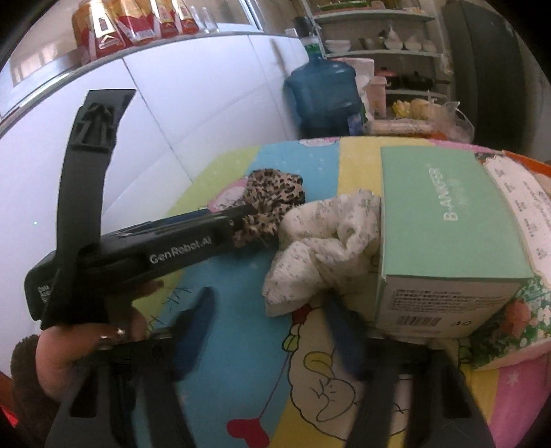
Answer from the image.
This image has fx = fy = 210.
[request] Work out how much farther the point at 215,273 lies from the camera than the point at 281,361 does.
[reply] Around 0.065 m
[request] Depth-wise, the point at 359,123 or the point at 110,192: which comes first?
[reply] The point at 110,192
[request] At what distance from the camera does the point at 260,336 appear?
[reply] Around 0.123 m
